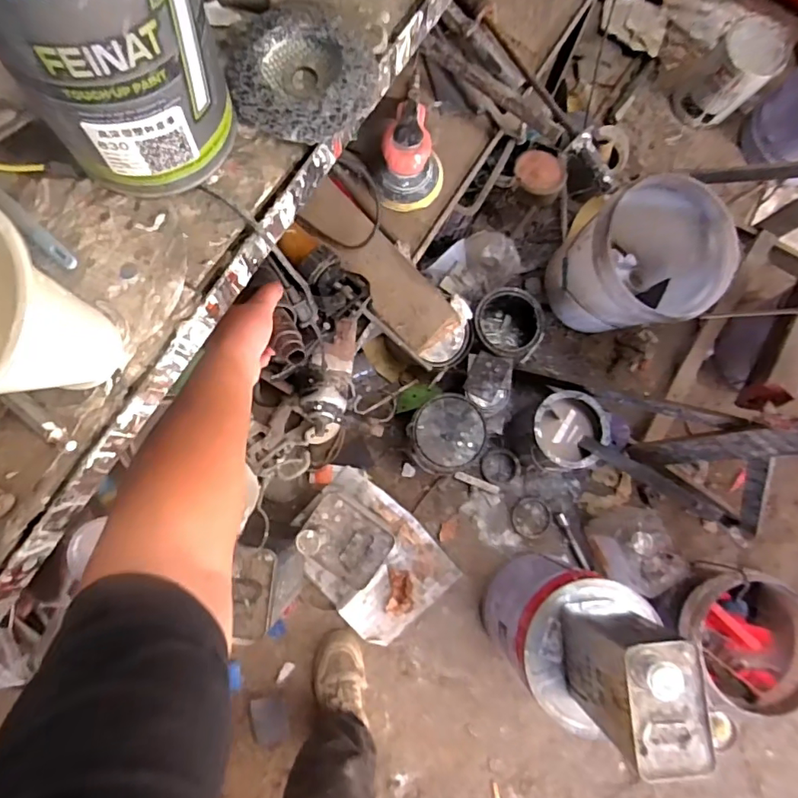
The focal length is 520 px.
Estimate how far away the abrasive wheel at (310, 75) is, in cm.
32.5
